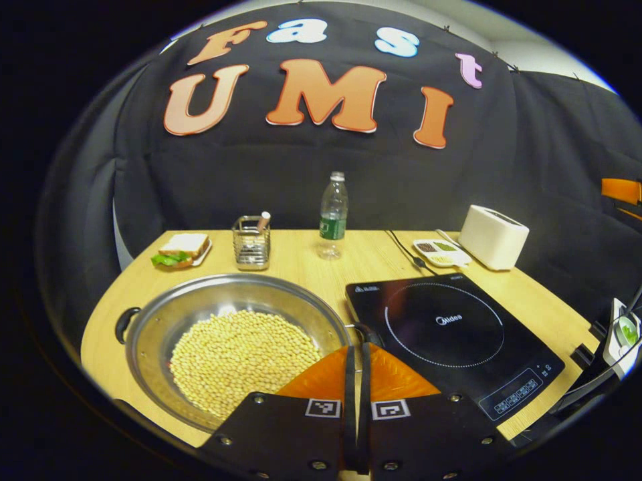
Of the point at [377, 122] and the point at [232, 369], the lower depth value goes to the point at [232, 369].
Of the point at [461, 167] and the point at [203, 141], the lower depth value goes to the point at [203, 141].
Measured in 3D, the distance from the point at [203, 141] to the point at [461, 167] is 40.4 inches.
From the lens, the point at [235, 203] is about 28.4 inches away.
From the viewpoint of this photo, the point at [251, 166] is 26.0 inches away.
